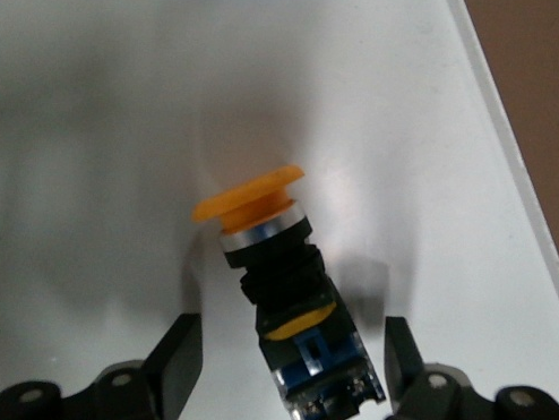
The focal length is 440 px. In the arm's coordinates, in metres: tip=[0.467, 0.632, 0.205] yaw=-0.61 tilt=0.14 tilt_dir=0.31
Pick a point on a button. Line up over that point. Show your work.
Button: pixel (283, 283)
Spot straight below the gripper: (296, 336)
Error right in the image ~ -0.004 m
Error up in the image ~ 0.028 m
Image right, in the arm's axes = (cos(yaw), sin(yaw)) = (cos(-0.61), sin(-0.61)) = (0.820, -0.573)
Image up, in the arm's axes = (-sin(yaw), cos(yaw)) = (0.573, 0.820)
Move = error right * image right + error up * image up = -0.004 * (0.820, -0.573) + 0.028 * (0.573, 0.820) = (0.013, 0.025) m
Target = tip + move = (0.467, 0.632) + (0.013, 0.025) = (0.480, 0.657) m
Length of the move = sqrt(0.013**2 + 0.025**2) = 0.028 m
Lined up already (within 0.02 m)? 0.028 >= 0.02, so no
